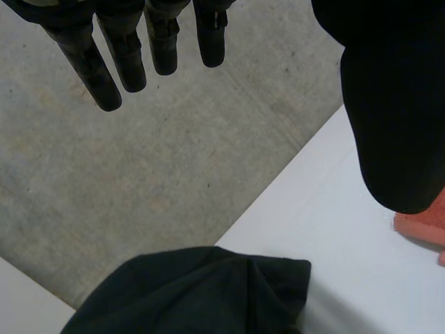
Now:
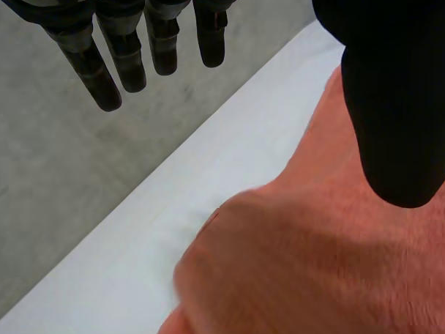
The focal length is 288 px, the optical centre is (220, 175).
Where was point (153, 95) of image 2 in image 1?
[311, 71]
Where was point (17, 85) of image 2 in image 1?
[220, 74]
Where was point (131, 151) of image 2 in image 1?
[295, 120]
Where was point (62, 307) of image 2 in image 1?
[276, 227]
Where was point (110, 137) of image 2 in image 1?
[280, 109]
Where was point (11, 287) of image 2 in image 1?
[219, 222]
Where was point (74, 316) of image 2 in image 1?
[293, 229]
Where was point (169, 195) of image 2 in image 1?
[346, 147]
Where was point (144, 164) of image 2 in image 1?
[305, 130]
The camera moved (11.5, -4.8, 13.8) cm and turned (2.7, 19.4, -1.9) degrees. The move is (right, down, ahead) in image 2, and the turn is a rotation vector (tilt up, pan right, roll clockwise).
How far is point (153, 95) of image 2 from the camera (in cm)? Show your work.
Same point in image 1: (311, 71)
Lens distortion: small
With the camera's turn undone = (311, 71) rotated by (-2.7, -19.4, 1.9) degrees = (213, 92)
Parallax in x = 213 − 153 = 60 px
Pixels from centre = 213 − 220 = -7 px
Depth = (focal length × move right − pixels from centre × move ahead) / parallax = (288 × 11.5 − (-7) × 13.8) / 60 = (3312 − (-96.6)) / 60 = 3408.6 / 60 = 56.8 cm
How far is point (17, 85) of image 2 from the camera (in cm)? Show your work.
Same point in image 1: (220, 74)
Lens distortion: small
With the camera's turn undone = (220, 74) rotated by (-2.7, -19.4, 1.9) degrees = (123, 82)
Parallax in x = 123 − 17 = 106 px
Pixels from centre = 123 − 220 = -97 px
Depth = (focal length × move right − pixels from centre × move ahead) / parallax = (288 × 11.5 − (-97) × 13.8) / 106 = (3312 − (-1338.6)) / 106 = 4650.6 / 106 = 43.9 cm
